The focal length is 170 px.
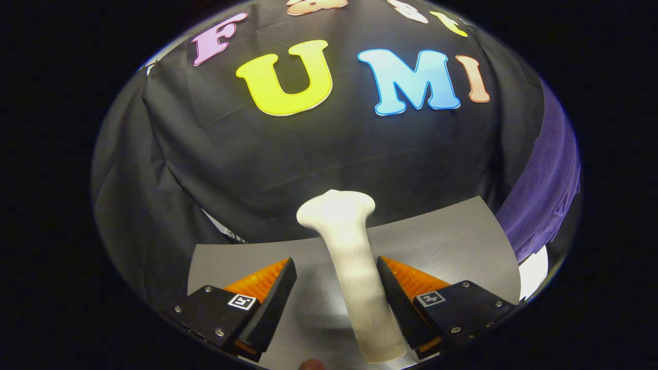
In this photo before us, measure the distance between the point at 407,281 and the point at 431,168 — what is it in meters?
0.66

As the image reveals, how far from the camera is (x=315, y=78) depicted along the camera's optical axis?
1.415ft

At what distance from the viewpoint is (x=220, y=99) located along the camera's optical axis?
0.40 m

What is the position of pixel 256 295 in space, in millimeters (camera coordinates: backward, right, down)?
(-80, -50, 77)

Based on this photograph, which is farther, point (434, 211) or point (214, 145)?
point (214, 145)

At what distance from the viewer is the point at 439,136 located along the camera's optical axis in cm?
52.7

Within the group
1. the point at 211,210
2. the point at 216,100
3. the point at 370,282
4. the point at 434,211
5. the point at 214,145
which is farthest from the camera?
the point at 211,210

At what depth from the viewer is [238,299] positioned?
0.214ft

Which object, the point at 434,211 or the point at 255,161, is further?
the point at 255,161

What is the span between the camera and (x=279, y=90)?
0.45 metres

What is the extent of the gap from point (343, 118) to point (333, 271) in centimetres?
52.7

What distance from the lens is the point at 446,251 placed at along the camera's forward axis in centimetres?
16.2

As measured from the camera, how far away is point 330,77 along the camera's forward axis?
1.405 ft

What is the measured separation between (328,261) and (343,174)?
510 mm

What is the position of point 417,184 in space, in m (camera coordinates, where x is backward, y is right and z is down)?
(-0.681, 0.374, -0.036)

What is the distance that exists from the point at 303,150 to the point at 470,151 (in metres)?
0.72

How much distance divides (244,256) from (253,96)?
0.55 meters

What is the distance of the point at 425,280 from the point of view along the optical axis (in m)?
0.09

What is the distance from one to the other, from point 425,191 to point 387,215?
23.4cm

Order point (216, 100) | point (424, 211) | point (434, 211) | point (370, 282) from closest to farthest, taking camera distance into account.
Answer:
point (370, 282) < point (434, 211) < point (216, 100) < point (424, 211)

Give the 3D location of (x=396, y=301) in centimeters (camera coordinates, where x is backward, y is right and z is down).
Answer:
(-8.8, 4.4, 8.9)

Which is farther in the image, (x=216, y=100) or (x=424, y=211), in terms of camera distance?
(x=424, y=211)

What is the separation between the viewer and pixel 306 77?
1.407 ft
